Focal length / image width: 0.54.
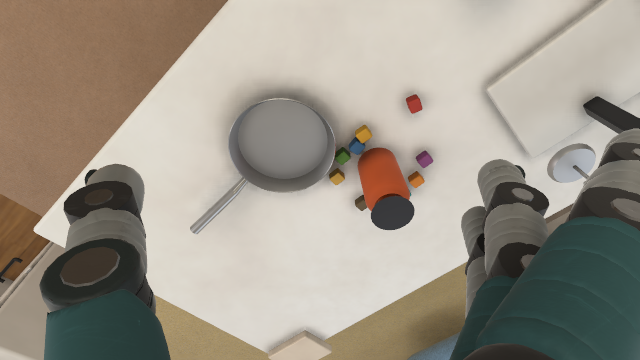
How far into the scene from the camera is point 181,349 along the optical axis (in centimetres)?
160.3

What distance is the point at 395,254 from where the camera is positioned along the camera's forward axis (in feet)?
2.870

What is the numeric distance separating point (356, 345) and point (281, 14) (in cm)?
150.6

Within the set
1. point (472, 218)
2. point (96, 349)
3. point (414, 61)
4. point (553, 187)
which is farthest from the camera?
point (553, 187)

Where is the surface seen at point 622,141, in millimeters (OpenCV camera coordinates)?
(90, -11, 105)

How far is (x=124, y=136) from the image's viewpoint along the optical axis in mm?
670

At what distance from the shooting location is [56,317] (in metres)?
0.082

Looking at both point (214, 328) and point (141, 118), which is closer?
point (141, 118)

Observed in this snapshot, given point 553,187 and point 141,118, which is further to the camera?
point 553,187

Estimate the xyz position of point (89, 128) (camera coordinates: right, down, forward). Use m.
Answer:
(-0.968, -0.216, 1.480)

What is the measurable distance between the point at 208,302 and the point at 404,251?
0.541 meters

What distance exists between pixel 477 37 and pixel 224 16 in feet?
1.368

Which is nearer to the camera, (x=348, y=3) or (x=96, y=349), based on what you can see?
(x=96, y=349)

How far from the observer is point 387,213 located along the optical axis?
0.592m

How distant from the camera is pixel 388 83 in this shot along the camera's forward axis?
2.064 feet

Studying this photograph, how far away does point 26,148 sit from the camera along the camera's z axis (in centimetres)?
152.2

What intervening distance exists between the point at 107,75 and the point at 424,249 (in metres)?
1.316

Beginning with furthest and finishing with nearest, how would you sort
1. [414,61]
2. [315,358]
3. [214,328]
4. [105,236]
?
[214,328], [315,358], [414,61], [105,236]

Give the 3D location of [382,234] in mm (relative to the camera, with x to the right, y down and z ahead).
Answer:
(148, 129, 835)

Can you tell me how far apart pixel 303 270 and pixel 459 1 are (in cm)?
66.8

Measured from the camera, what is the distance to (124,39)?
1.288m

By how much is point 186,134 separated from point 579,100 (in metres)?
0.729

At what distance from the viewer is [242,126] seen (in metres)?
0.661
